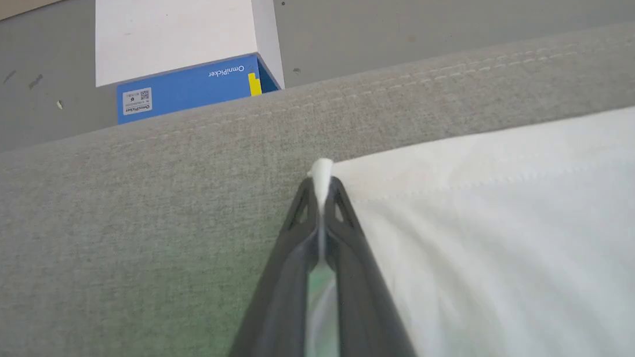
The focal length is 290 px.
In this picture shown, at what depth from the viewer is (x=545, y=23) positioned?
1.443 feet

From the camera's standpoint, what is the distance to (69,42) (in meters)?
0.541

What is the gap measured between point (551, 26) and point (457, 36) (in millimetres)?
147

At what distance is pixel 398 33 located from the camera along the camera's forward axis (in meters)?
0.469

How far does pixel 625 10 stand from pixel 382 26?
38.9cm

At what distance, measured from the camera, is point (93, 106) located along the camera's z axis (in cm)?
52.4

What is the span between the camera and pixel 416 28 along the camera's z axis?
1.528 ft

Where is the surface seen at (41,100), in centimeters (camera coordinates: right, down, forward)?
(-56.2, -15.8, 54.3)

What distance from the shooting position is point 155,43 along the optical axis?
35.4 cm

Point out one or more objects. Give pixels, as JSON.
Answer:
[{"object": "white garment", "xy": [521, 229]}]

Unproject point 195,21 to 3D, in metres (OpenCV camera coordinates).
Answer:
(-0.154, -0.199, 0.348)

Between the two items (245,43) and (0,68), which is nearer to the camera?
(245,43)

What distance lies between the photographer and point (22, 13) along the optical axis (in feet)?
1.854

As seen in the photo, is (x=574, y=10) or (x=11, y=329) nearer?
(x=11, y=329)

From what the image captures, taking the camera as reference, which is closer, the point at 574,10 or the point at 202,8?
the point at 202,8

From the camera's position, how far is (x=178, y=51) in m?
0.349

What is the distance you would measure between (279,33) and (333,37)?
9.6cm

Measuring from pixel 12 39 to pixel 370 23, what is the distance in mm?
763
